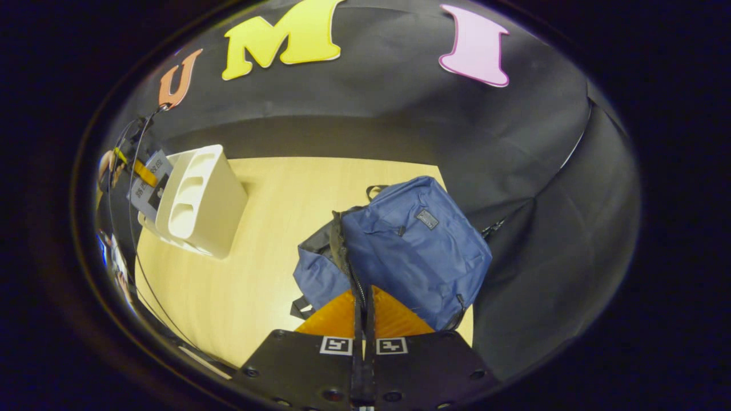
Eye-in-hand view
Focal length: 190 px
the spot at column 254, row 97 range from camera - 32 centimetres
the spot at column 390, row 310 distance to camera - 10 centimetres
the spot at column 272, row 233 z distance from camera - 41 centimetres
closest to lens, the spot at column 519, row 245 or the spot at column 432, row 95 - The spot at column 432, row 95
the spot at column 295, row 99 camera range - 34 centimetres
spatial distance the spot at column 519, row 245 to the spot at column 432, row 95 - 55 centimetres
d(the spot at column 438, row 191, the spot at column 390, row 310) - 36 centimetres
